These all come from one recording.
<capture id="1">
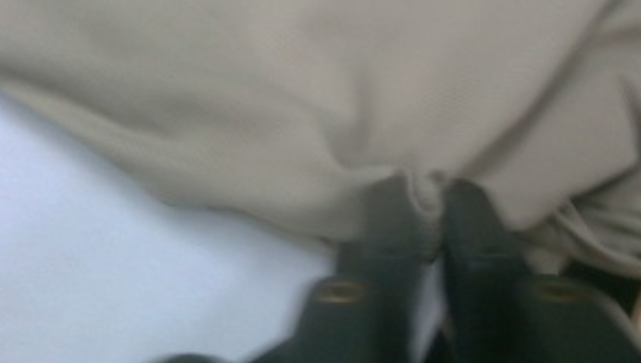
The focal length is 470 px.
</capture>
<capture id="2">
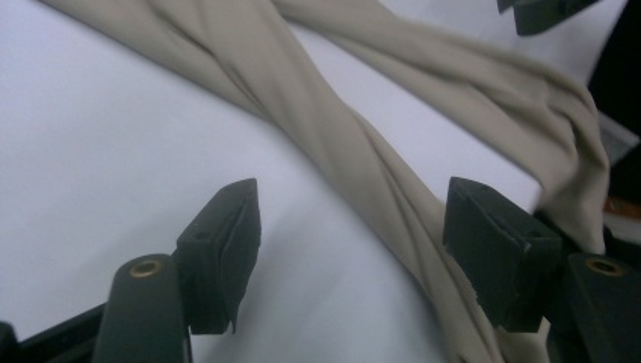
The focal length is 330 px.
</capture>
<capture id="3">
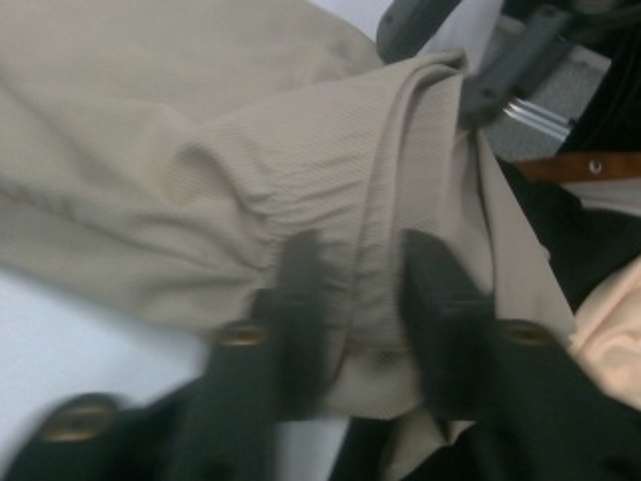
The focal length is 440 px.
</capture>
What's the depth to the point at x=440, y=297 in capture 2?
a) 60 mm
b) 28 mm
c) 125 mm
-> c)
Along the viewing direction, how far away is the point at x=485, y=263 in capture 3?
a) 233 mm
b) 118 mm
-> b)
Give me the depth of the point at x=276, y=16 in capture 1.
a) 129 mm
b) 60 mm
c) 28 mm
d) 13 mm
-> a)
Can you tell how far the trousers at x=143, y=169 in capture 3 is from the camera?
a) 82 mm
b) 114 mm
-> b)
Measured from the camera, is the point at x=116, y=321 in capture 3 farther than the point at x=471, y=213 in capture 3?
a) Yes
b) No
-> b)
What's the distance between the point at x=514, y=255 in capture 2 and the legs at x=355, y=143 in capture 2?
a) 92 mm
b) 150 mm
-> a)
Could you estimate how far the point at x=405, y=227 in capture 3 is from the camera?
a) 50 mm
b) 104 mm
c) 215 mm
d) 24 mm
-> b)
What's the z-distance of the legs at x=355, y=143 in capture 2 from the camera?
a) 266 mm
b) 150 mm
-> b)
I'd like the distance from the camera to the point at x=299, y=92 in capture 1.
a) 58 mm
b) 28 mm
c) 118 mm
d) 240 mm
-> c)
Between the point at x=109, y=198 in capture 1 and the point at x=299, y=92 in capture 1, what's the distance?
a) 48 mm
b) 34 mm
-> a)
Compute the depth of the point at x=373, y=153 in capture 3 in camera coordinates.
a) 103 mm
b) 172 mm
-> a)
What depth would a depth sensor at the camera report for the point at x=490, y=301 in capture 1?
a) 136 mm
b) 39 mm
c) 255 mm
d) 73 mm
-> d)
